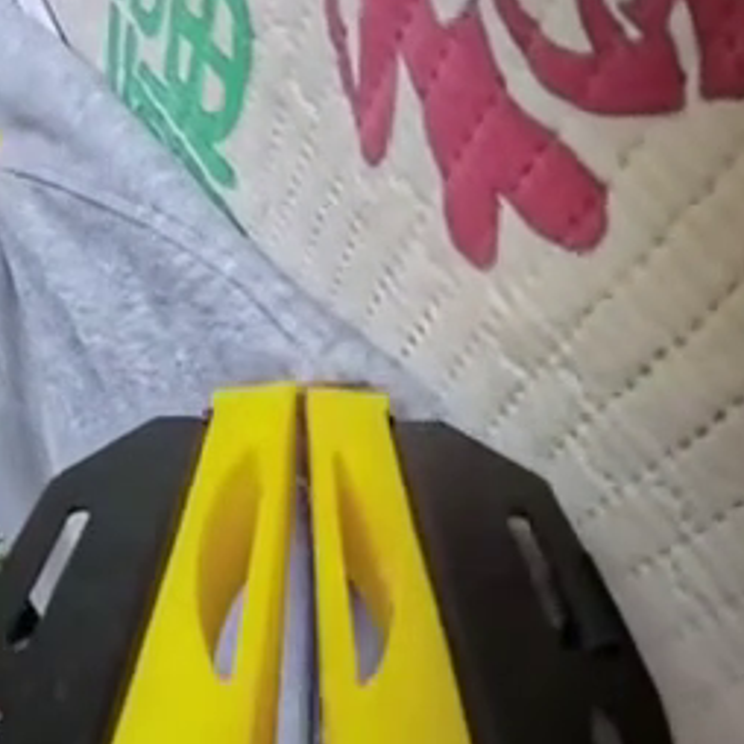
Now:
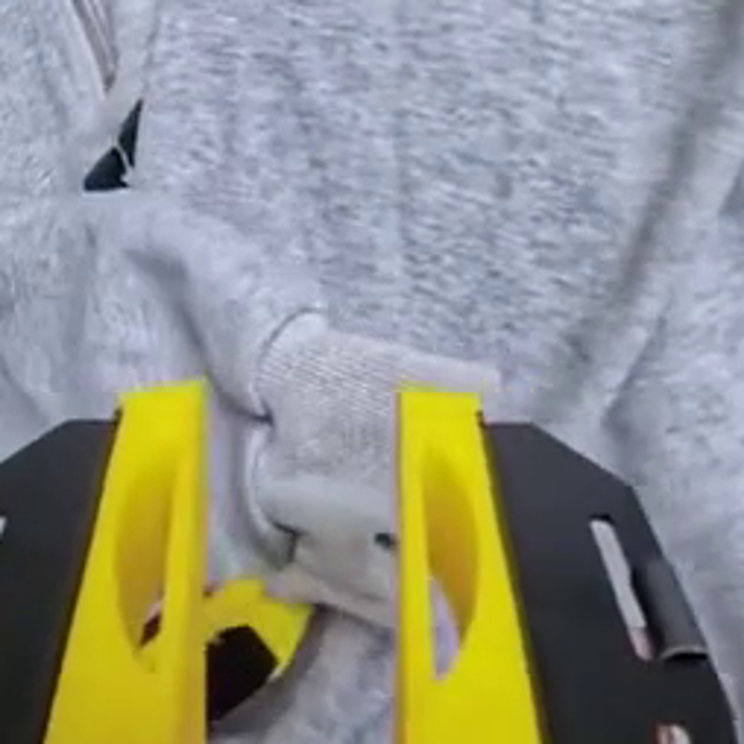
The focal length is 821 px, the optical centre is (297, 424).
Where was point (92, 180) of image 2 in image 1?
hidden
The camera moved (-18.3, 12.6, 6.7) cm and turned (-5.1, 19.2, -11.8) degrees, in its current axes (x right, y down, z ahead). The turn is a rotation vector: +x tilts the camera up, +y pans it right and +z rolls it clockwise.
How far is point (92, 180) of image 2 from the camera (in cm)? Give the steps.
Match in image 1: hidden, so can't triangulate
Estimated depth: about 33.0 cm
